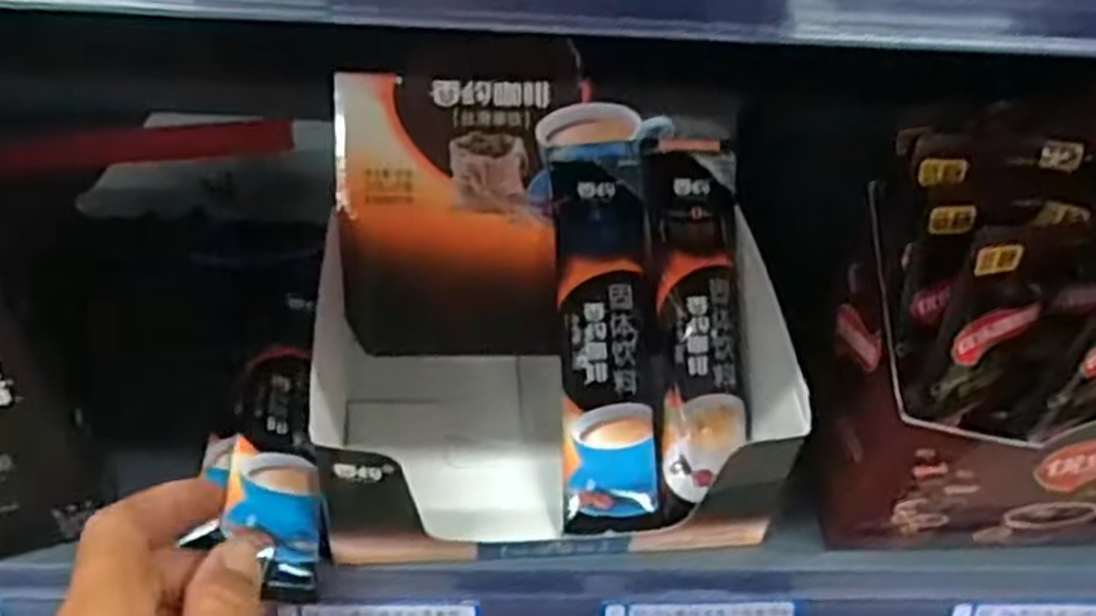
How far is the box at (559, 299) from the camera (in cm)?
39.5
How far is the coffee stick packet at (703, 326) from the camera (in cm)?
40.4
